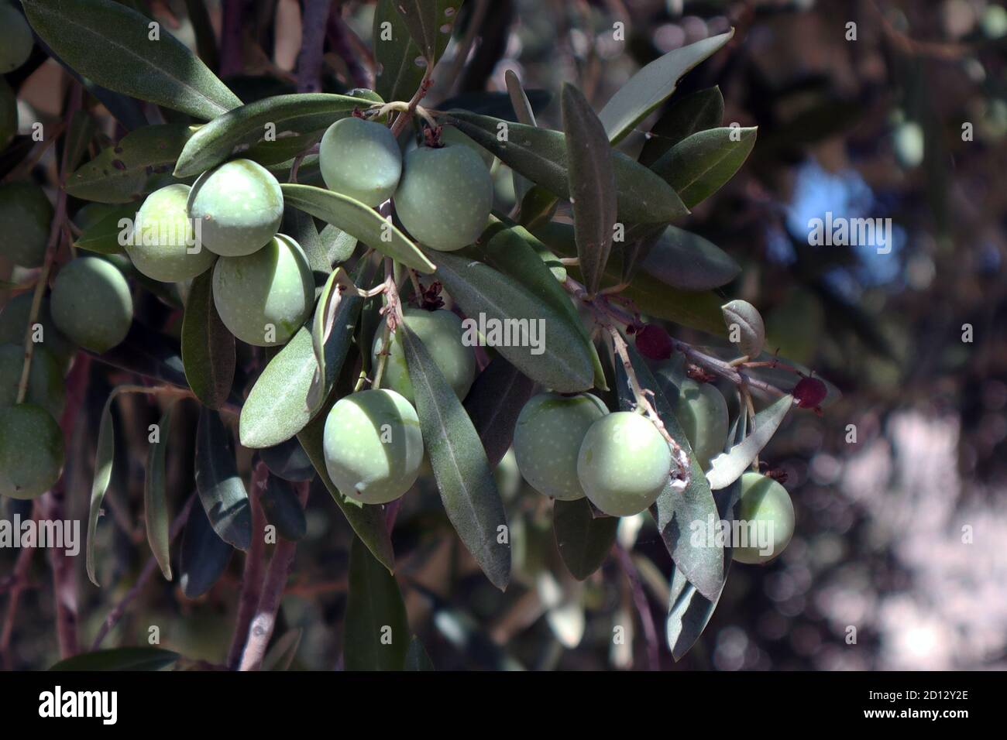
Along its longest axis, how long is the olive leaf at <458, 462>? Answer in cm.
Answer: It comes to about 5.7 cm.
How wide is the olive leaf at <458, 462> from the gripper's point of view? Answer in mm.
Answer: Just about 11 mm.
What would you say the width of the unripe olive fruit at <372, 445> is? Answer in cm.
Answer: roughly 1.9 cm
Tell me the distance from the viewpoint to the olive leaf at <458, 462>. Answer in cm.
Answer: Roughly 30.8 cm from the viewpoint.
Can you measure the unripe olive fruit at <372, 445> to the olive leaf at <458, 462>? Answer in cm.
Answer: About 2.2 cm apart.
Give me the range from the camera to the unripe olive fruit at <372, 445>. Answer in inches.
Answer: Its depth is about 11.6 in.
